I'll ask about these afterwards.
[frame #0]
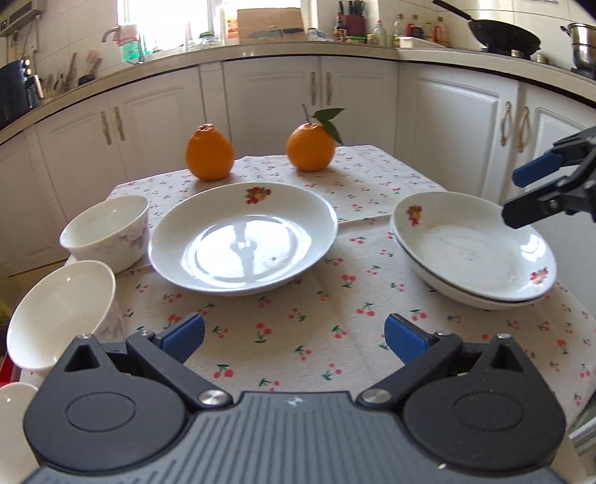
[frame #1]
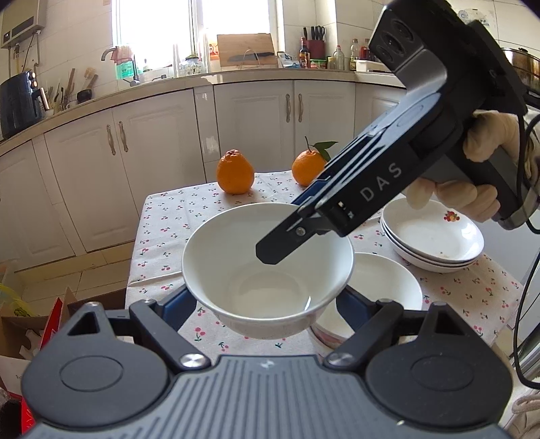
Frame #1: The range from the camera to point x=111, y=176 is 994 millimeters.
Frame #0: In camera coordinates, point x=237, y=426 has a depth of 48 millimeters.
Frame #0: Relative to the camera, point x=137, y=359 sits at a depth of 79 millimeters.
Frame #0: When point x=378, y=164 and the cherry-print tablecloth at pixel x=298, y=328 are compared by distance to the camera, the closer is the cherry-print tablecloth at pixel x=298, y=328.
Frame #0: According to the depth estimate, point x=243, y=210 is 327 millimeters from the camera.
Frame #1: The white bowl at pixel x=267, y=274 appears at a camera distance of 185 millimeters.
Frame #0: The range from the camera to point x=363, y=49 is 884 millimeters.
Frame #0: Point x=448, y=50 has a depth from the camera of 649 millimeters.
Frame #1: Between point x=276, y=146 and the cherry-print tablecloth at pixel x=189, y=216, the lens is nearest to the cherry-print tablecloth at pixel x=189, y=216.
